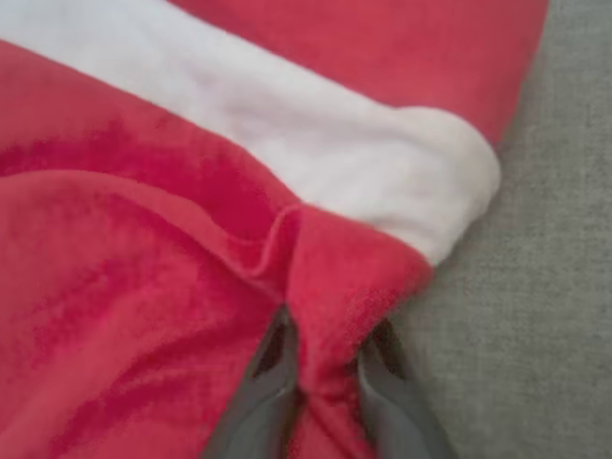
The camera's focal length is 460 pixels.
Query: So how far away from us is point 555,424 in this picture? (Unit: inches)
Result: 3.1 inches or so.
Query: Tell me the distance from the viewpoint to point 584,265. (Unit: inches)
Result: It's roughly 3.5 inches from the lens.
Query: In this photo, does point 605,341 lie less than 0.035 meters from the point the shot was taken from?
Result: no
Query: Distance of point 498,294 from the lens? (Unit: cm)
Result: Around 9.3 centimeters.
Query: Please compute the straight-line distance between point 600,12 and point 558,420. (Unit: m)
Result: Roughly 0.101 meters.
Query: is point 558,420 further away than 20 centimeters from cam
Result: no
